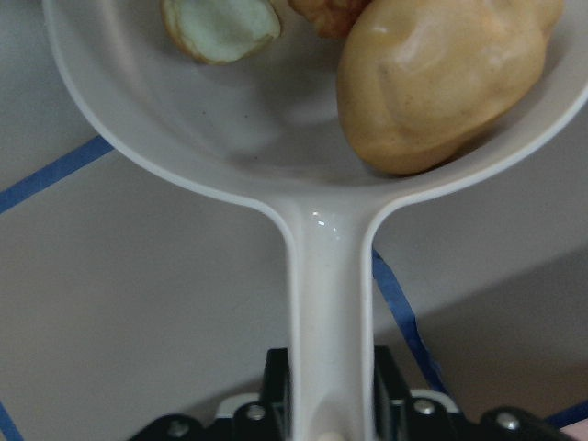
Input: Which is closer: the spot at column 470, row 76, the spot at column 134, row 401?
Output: The spot at column 470, row 76.
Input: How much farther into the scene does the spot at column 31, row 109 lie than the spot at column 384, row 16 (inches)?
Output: 2.9 inches.
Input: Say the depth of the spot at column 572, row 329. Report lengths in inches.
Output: 8.4 inches.
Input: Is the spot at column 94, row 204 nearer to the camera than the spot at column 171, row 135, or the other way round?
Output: The spot at column 171, row 135.
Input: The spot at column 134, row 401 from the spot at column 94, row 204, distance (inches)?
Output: 4.4 inches.
